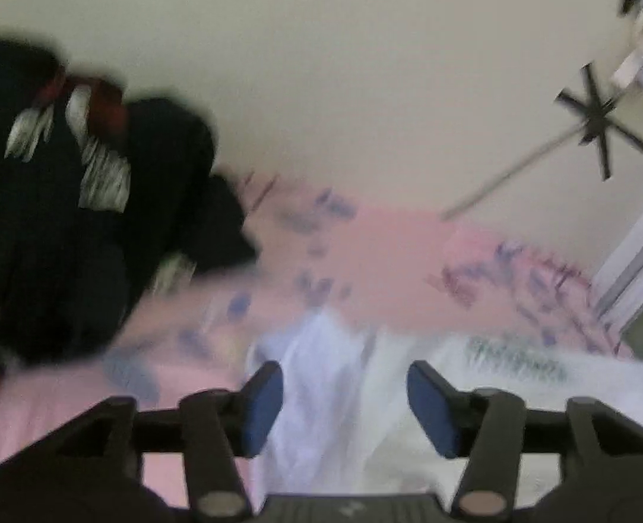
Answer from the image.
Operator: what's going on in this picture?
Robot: a black gripper is reaching toward a crumpled white item on a pink flowered sheet, with a pile of dark fabric to the left and a pale wall behind.
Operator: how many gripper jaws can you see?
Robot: two jaws
Operator: If you measured straight from the pink bed sheet at <388, 229> to point <513, 64> with a ruler, what would you get?
Robot: 0.255 meters.
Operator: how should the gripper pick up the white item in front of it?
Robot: pinch a raised fold of the soft material between the jaws and lift it slowly.
Operator: Compared with the cream wall at <341, 38>, is the pink bed sheet at <388, 229> closer to the camera?
Robot: No.
